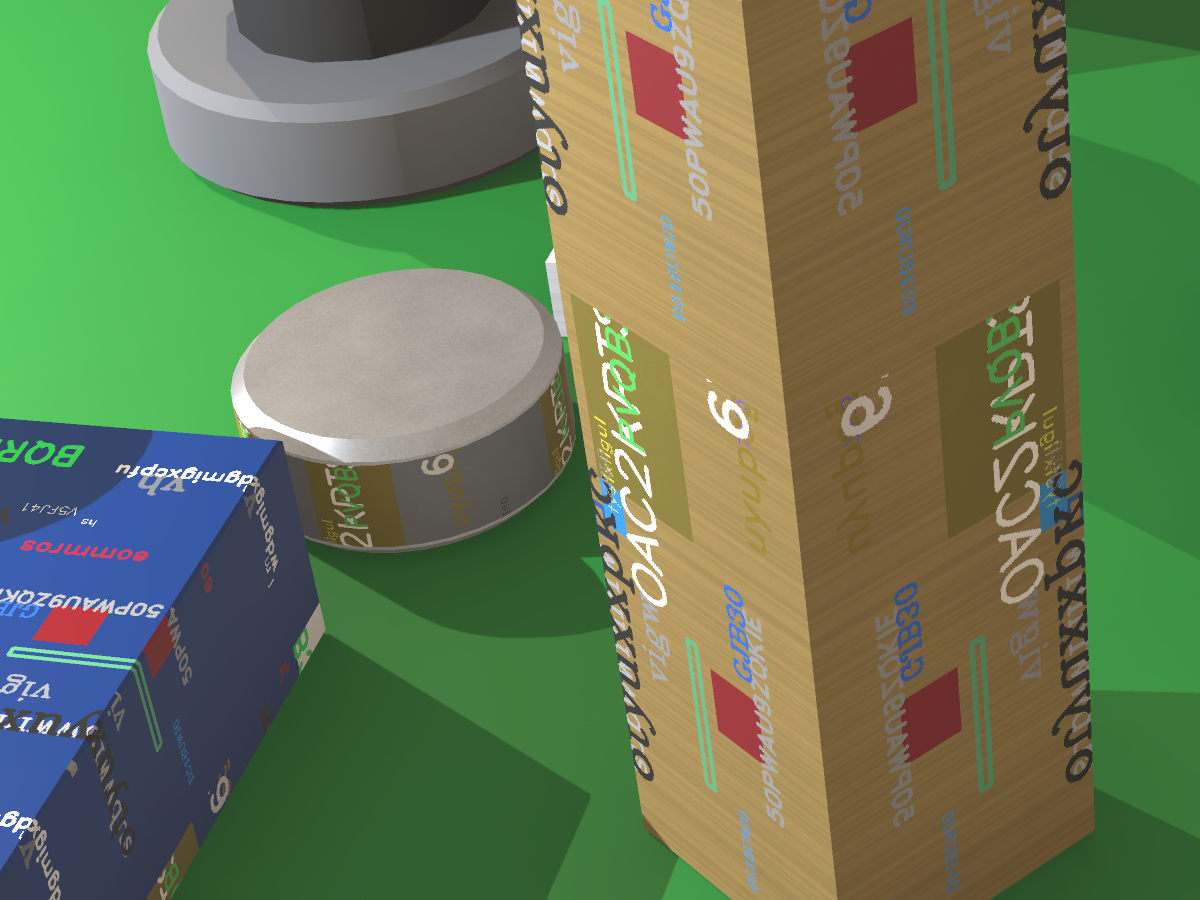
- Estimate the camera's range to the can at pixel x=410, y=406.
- 72.5 centimetres
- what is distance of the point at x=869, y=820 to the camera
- 57.5 centimetres
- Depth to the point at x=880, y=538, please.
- 54.2 centimetres
